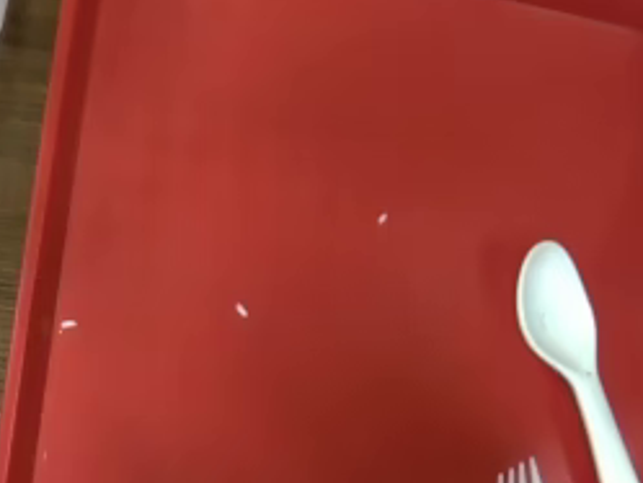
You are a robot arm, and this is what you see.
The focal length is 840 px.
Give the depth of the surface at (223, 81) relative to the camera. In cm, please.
32.4

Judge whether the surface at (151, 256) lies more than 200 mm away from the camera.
Yes.

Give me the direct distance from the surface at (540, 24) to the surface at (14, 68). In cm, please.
22.4

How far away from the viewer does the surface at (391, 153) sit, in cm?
35.0

